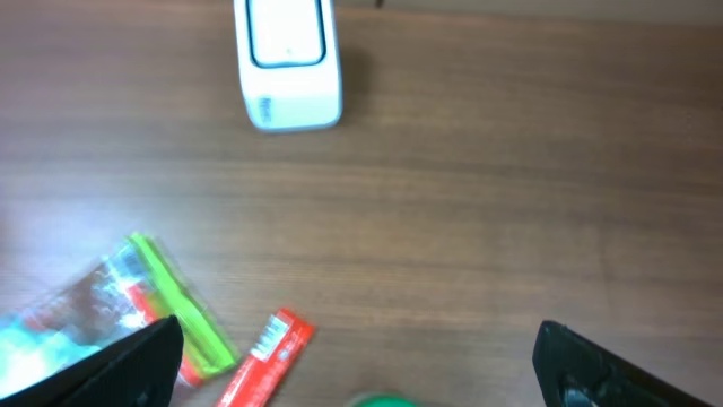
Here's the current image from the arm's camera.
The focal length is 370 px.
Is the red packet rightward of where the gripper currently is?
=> no
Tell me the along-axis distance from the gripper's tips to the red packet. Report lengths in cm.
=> 14.8
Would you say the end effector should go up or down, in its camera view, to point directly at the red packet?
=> down
